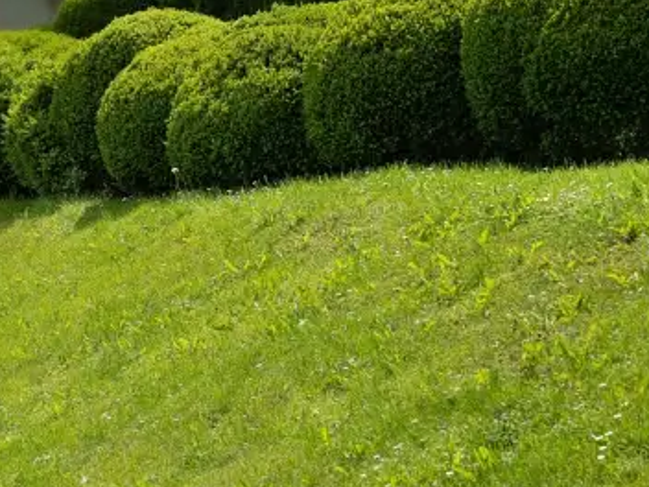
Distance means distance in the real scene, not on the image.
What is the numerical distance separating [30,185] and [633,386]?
9.42 metres

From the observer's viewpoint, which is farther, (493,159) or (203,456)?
(493,159)

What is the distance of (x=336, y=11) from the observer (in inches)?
458

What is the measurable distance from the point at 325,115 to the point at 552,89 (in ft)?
6.34

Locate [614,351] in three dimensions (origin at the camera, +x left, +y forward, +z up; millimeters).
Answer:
(-1014, 6357, -377)

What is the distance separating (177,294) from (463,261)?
2.38 metres

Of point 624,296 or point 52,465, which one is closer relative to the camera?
point 624,296

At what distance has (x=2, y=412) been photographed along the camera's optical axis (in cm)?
941

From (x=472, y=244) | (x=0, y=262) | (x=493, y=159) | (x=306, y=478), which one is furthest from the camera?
(x=0, y=262)

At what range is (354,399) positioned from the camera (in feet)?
23.4

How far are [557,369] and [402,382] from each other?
2.58ft

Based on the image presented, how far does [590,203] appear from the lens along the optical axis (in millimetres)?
7835

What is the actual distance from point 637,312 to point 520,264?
41.7 inches

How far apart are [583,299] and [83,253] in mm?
5451

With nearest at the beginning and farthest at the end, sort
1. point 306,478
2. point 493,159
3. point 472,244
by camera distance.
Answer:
point 306,478 → point 472,244 → point 493,159

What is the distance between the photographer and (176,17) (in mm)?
14515

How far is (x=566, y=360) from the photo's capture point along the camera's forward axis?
21.3 feet

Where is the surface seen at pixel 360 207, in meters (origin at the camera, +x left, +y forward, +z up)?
(-0.19, 9.50, 0.19)

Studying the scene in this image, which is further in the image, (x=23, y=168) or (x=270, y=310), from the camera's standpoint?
(x=23, y=168)

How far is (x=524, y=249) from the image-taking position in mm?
7680

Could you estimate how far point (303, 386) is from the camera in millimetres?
7558

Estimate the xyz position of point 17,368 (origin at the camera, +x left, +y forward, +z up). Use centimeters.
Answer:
(175, 1009, -71)

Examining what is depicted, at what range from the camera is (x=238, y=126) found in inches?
459
